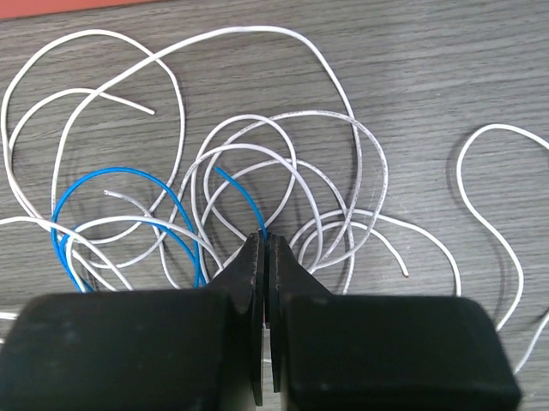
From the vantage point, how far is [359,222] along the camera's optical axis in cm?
15.1

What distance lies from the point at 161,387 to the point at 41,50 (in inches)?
6.95

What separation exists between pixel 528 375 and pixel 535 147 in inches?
4.17

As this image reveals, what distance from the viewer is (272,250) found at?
4.81 inches

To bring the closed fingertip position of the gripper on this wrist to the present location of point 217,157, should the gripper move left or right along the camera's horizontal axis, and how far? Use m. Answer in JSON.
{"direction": "left", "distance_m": 0.023}

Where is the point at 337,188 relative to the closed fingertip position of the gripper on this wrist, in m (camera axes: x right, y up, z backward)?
(0.030, 0.025, -0.001)

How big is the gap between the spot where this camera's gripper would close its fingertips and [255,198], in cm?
2.2

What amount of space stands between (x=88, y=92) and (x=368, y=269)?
14.7cm

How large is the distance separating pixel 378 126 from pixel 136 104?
0.351 feet

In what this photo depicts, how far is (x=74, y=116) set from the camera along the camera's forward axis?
0.497 feet

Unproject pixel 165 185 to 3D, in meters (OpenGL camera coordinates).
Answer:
(-0.050, 0.009, -0.152)

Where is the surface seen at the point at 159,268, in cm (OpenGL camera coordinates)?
(-5.5, -3.0, -15.9)

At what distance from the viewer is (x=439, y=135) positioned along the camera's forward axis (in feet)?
0.48

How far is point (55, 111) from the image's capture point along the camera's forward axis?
153mm

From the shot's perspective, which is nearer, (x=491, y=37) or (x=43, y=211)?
(x=491, y=37)

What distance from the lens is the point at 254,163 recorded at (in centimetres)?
15.1

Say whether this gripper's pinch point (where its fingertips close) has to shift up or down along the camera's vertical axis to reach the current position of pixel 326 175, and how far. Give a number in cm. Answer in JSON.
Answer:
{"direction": "up", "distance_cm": 3.1}

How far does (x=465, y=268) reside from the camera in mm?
151

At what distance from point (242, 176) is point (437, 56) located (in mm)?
98

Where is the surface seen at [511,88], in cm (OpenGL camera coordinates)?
(10.0, 5.0, -14.1)

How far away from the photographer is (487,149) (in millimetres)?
145

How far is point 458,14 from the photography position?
0.455ft

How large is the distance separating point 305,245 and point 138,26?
0.12m
